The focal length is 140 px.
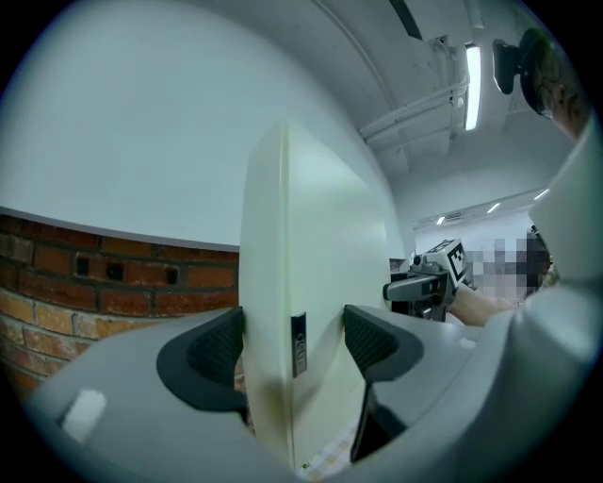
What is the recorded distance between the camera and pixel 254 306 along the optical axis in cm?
7.6

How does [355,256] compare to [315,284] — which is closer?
[315,284]

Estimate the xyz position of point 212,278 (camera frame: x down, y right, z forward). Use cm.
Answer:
(8.9, -19.8, 28.7)

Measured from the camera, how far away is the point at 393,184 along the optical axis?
8.863 ft

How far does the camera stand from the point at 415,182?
2.40 metres

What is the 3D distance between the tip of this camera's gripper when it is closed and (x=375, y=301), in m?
0.07

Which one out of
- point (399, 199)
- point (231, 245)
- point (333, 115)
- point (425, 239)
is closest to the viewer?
point (231, 245)

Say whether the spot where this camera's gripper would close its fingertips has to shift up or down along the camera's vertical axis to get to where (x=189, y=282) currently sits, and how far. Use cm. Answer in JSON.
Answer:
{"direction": "down", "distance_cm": 3.7}

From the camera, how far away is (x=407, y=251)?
93.28 inches

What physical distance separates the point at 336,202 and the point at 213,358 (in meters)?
0.12

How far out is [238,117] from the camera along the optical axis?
0.778 ft

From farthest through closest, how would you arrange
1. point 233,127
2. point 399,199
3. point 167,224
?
point 399,199
point 233,127
point 167,224

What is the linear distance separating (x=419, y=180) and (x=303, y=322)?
11.893 feet

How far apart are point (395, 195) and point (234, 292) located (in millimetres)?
3406

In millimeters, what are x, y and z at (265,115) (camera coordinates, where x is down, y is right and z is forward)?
(-325, -90, 296)

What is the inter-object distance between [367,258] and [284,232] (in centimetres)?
9.1

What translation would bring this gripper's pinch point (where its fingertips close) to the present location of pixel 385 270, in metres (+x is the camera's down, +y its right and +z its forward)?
(-0.017, 0.095, 0.043)

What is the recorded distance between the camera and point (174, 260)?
235 millimetres

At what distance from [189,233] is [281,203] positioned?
0.16 metres

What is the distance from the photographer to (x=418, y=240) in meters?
3.07

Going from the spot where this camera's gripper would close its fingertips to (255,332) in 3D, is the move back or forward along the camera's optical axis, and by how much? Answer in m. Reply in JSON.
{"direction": "back", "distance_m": 0.038}

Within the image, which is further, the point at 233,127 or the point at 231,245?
the point at 233,127

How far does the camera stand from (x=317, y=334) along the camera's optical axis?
74 mm

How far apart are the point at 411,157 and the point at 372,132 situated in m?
1.68

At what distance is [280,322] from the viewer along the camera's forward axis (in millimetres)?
62

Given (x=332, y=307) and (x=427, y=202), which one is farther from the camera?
(x=427, y=202)

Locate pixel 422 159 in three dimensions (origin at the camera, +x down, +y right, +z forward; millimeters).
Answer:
(-1718, 2634, 2246)
